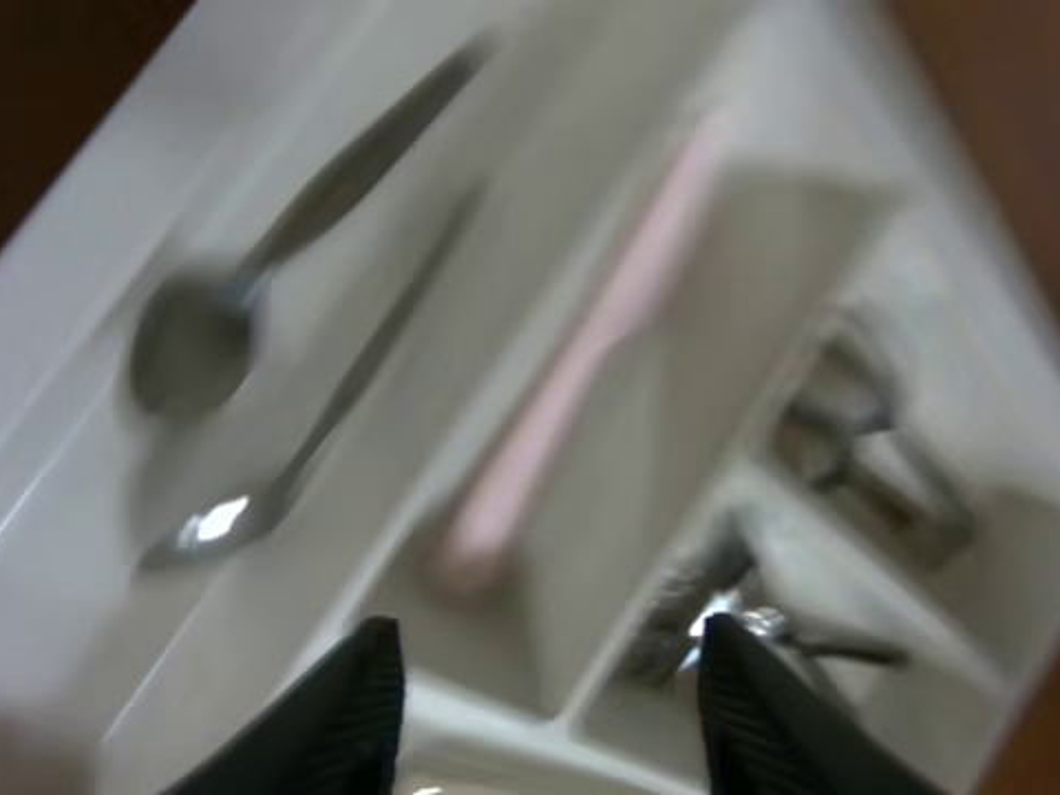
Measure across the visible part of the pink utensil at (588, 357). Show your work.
Physical size ≈ 16.8 cm
Endpoints: (449, 588), (727, 128)
Size in the image = √((727 - 449)² + (588 - 128)²) = 537 px
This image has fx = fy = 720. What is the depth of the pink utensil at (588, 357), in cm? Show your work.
Distance = focal length · physical size / size in the image = 720 · 16.8 / 537 = 22.5 cm
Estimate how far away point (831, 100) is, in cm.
20.5
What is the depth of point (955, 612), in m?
0.365
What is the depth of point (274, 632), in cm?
16.8
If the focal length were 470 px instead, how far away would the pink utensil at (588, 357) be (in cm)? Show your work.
Distance = focal length · physical size / size in the image = 470 · 16.8 / 537 = 14.7 cm
